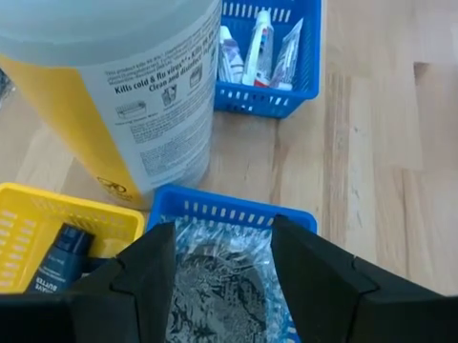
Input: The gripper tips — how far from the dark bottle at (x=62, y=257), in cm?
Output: 16.7 centimetres
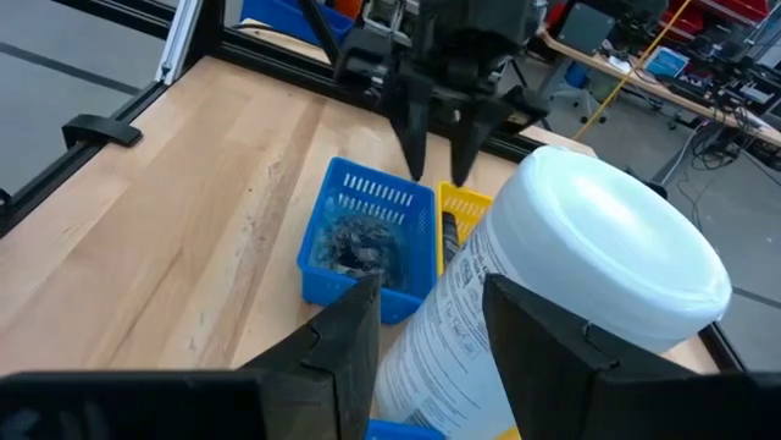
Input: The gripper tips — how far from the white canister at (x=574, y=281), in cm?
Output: 7.5 centimetres
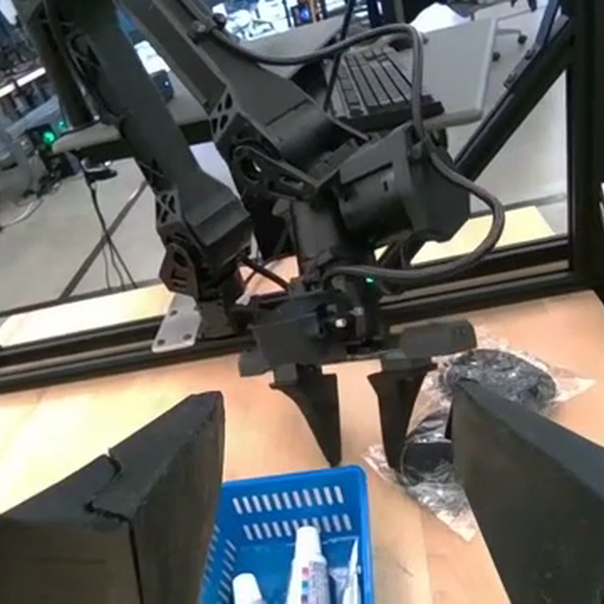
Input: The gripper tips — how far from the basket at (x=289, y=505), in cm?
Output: 27.4 centimetres
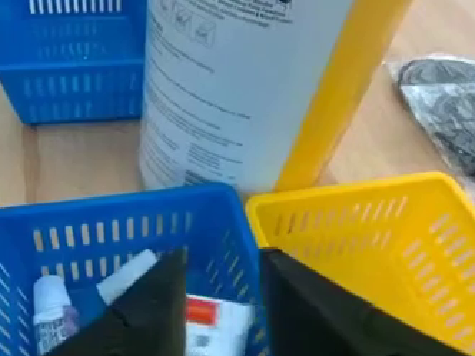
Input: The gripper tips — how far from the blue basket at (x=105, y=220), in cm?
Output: 11.1 centimetres
